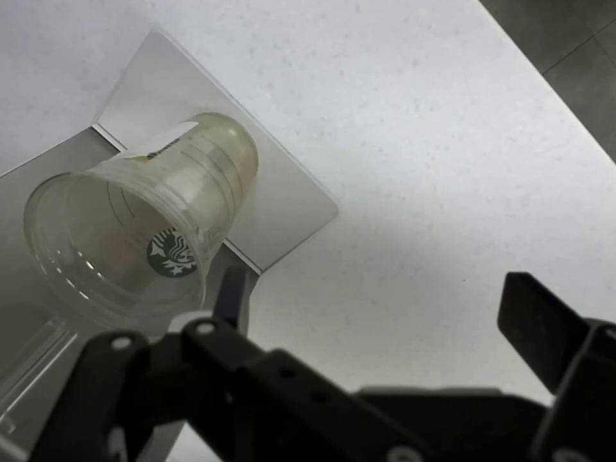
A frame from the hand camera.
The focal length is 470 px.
**Question:** Does the spot at pixel 287,65 sit beyond the 60cm mark from the camera? True or false?
**Answer:** False.

**Question:** How far into the scene is the spot at pixel 398,420, counting from the camera (cm)? Just the number.
**Answer:** 8.7

**Question:** What's the distance from my viewpoint to the spot at pixel 498,427 (cm)? Just the number.
**Answer:** 8.8

**Question:** How much farther from the viewer is the spot at pixel 505,104 than the spot at pixel 99,262 (cm)? Just the number.
**Answer:** 4.2

**Question:** Which is at less depth: the spot at pixel 403,224 or the spot at pixel 583,103?
**Answer:** spot at pixel 403,224

